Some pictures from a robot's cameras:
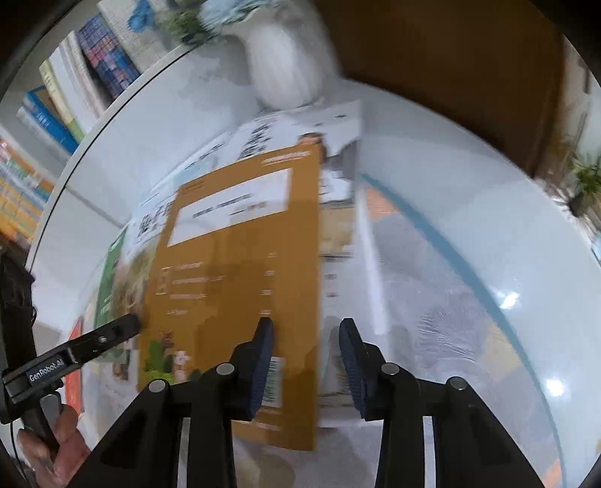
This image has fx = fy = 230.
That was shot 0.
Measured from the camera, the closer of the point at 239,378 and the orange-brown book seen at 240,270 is the point at 239,378.
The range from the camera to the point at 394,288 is 12.2 centimeters.
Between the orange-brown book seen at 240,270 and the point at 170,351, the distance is 8.9 centimeters.
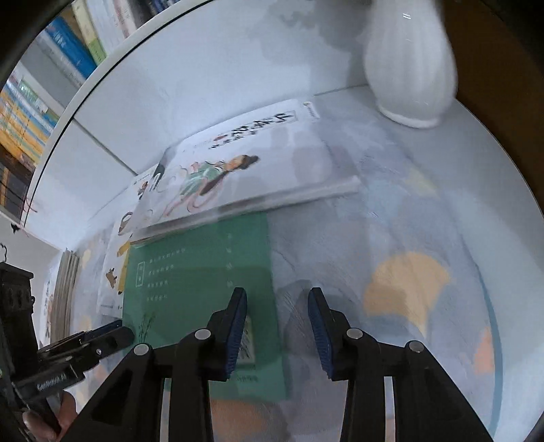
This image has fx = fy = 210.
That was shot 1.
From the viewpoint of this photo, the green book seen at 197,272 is 14.7 centimeters away.
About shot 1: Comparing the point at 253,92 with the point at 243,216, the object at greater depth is the point at 253,92.
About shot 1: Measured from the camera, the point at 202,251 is 15.4 centimeters away.
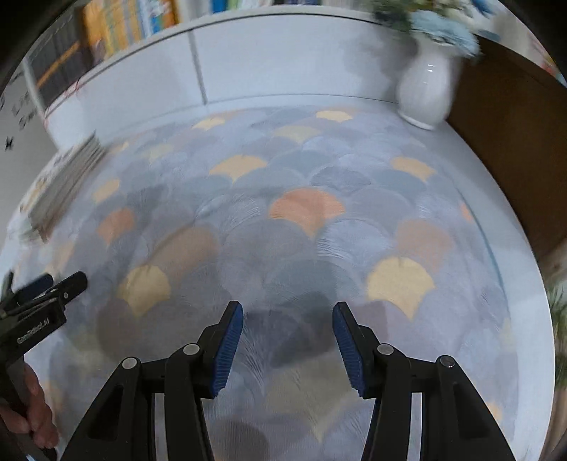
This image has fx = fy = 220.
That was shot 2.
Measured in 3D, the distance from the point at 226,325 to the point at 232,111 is 34.6 centimeters.
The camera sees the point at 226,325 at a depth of 9.6 centimeters.
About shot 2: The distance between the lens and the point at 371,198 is 18.9 centimeters.
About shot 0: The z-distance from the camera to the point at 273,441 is 10.4 centimeters.
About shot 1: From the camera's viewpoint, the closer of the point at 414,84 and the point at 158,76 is the point at 414,84.
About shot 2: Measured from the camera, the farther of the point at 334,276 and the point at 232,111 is the point at 232,111.
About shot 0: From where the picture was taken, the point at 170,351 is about 15.1 centimeters away.
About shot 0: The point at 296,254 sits 14.6 centimeters from the camera.
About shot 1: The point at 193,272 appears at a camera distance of 14.8 centimeters.
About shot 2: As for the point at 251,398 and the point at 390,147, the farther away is the point at 390,147.
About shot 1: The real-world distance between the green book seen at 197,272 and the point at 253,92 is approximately 21.7 centimeters.
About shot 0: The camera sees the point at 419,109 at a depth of 18.2 centimeters.
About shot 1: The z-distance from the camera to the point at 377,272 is 11.0 centimeters.
